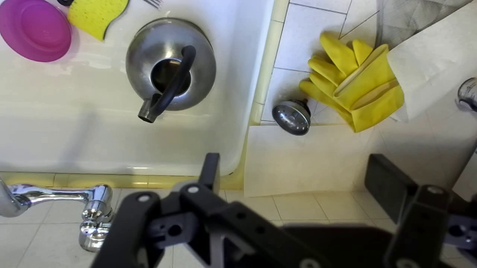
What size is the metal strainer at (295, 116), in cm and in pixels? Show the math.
True span ~ 7.4 cm
Endpoints: (273, 118), (310, 116)
Span in pixels = sqrt((310 - 273)**2 + (118 - 116)**2) = 37 px
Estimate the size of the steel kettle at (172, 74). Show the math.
True span ~ 18.7 cm
Endpoints: (158, 19), (182, 109)
Span in pixels = sqrt((182 - 158)**2 + (109 - 19)**2) = 93 px
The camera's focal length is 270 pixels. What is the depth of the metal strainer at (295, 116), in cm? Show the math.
Distance from the camera = focal length * true span / span in pixels = 270 * 7.4 / 37 = 54.0 cm
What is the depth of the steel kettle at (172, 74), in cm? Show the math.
Distance from the camera = focal length * true span / span in pixels = 270 * 18.7 / 93 = 54.3 cm
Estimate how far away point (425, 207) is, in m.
0.096
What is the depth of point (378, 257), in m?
0.081
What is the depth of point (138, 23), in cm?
56.7
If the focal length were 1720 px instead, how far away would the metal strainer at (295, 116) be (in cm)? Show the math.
Distance from the camera = focal length * true span / span in pixels = 1720 * 7.4 / 37 = 344.0 cm
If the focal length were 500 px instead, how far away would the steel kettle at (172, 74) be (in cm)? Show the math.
Distance from the camera = focal length * true span / span in pixels = 500 * 18.7 / 93 = 100.5 cm
